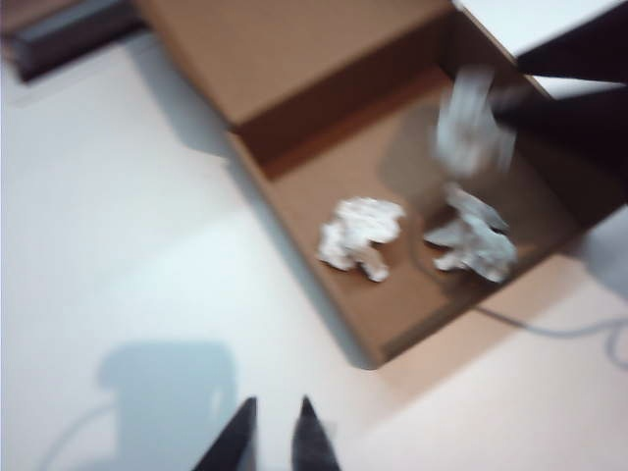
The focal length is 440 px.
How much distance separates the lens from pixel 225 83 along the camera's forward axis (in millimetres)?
320

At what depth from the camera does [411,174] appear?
36.0 centimetres

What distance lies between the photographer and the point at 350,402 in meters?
0.310

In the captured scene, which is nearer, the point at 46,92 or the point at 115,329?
the point at 115,329

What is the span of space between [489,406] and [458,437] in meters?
0.030

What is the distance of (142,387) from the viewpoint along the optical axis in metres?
0.316

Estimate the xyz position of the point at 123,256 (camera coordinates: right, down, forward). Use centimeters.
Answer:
(-15.4, 1.5, 34.5)

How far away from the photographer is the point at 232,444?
8.1 centimetres

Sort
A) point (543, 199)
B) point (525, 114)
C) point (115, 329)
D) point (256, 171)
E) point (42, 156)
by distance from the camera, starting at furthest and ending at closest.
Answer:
point (42, 156), point (543, 199), point (115, 329), point (256, 171), point (525, 114)

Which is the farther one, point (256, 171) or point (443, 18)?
point (443, 18)

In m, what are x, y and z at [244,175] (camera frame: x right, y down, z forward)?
(-0.064, -0.050, 0.365)

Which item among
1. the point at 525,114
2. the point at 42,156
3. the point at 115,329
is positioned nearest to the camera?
the point at 525,114

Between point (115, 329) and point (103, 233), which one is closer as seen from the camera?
point (115, 329)

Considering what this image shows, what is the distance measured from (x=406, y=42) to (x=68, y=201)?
295 millimetres

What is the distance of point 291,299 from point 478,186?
172 millimetres

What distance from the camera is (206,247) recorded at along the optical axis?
34.6 cm

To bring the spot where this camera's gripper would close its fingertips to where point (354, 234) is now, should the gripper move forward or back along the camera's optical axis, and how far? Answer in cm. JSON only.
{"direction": "forward", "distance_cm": 21.6}

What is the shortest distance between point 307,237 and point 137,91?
20.2 cm

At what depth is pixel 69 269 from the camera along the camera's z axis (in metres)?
0.343

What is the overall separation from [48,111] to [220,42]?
0.173 metres

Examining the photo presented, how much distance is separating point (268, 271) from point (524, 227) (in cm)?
19.9

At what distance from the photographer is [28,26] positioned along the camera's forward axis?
41.4 cm

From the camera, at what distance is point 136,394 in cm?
31.4

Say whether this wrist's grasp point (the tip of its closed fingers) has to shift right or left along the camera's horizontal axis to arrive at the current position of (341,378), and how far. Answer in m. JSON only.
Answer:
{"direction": "right", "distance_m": 0.023}

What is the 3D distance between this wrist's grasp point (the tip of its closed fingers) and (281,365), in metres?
0.231

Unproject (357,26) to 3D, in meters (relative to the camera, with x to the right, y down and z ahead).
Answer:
(0.026, -0.156, 0.332)

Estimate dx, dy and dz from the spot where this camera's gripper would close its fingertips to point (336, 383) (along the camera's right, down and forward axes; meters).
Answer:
(0.019, 0.065, 0.219)
